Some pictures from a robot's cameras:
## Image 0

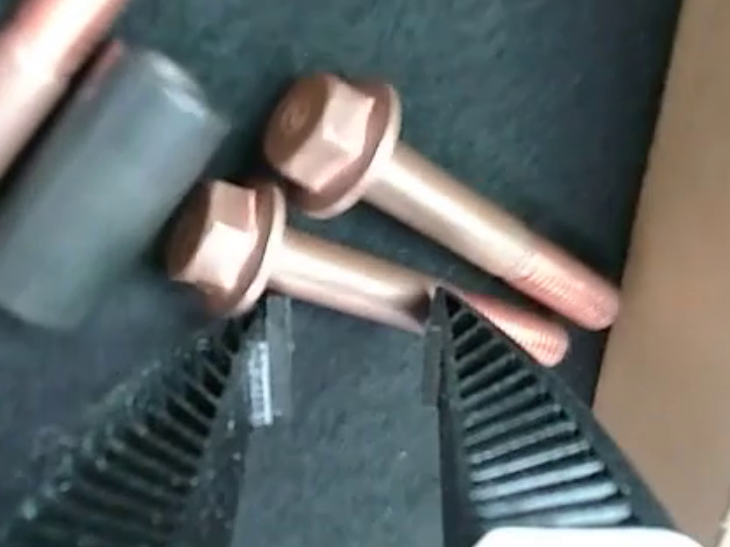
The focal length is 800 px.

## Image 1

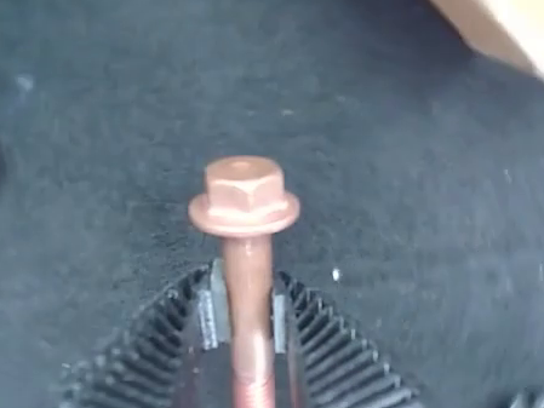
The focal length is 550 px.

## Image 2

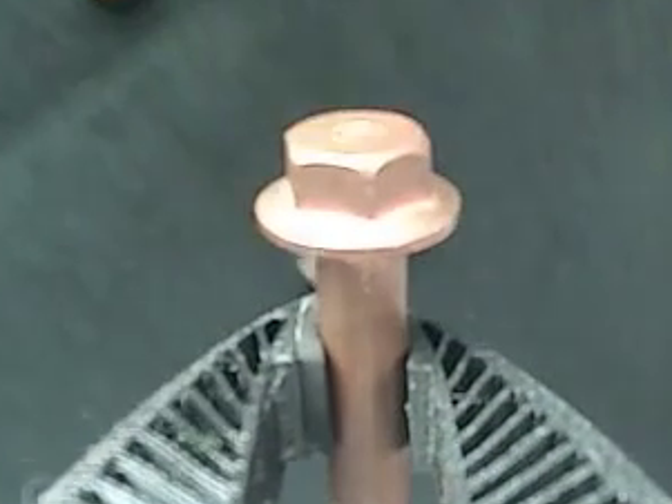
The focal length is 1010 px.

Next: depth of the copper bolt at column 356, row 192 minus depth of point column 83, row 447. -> about -194 mm
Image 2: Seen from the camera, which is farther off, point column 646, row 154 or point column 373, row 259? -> point column 646, row 154
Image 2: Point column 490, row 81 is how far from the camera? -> about 298 mm
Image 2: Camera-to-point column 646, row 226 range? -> about 297 mm
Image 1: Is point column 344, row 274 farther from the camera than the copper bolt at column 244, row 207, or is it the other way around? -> point column 344, row 274
